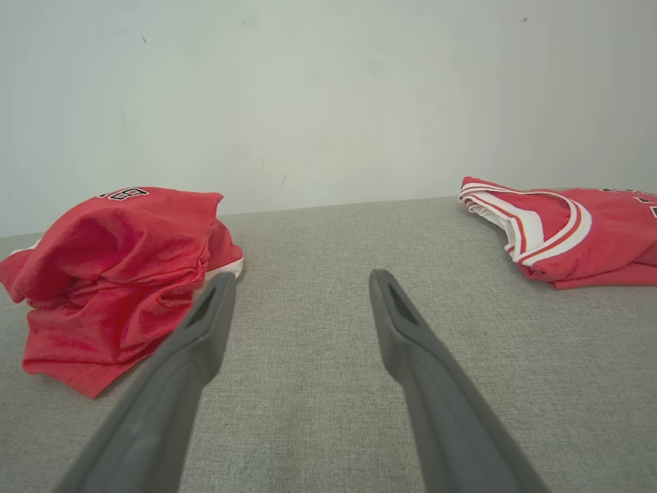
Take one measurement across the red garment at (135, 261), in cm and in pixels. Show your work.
Physical span ≈ 18.2 cm
Endpoints: (26, 345), (222, 196)
Span in pixels = sqrt((222 - 26)^2 + (345 - 196)^2) = 246 px
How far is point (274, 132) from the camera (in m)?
0.572
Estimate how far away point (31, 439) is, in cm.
19.6
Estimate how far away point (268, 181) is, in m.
0.615
